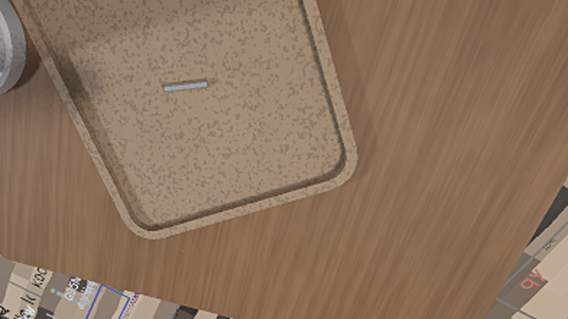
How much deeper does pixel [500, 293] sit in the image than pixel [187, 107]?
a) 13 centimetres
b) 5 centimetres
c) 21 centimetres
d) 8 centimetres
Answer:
b
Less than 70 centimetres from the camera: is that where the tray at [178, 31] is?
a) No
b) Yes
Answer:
b
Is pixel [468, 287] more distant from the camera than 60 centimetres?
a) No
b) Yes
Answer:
a
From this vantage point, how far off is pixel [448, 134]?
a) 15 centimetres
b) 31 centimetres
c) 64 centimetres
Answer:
b
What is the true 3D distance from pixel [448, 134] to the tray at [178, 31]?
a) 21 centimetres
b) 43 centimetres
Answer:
a
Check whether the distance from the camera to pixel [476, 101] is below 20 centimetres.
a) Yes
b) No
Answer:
b
